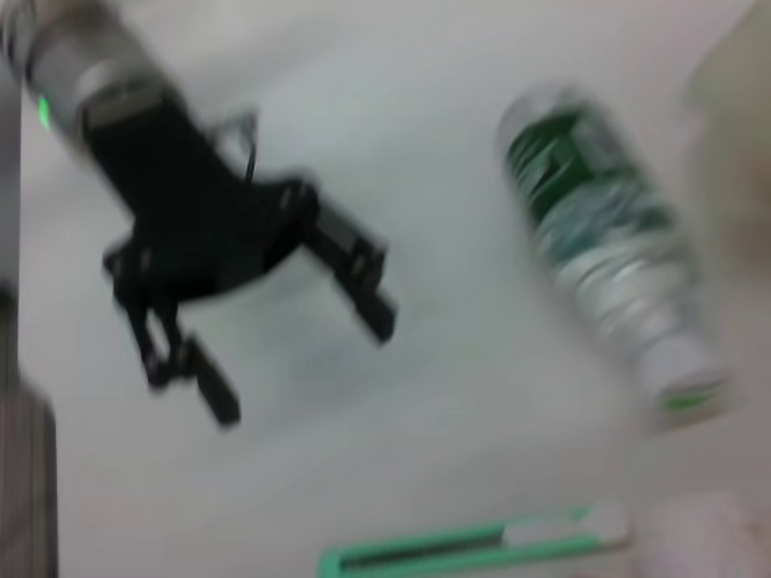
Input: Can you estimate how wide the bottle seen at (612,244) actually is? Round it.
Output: I'd say 6 cm.
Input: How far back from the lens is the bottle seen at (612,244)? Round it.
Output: Somewhere near 35 cm.
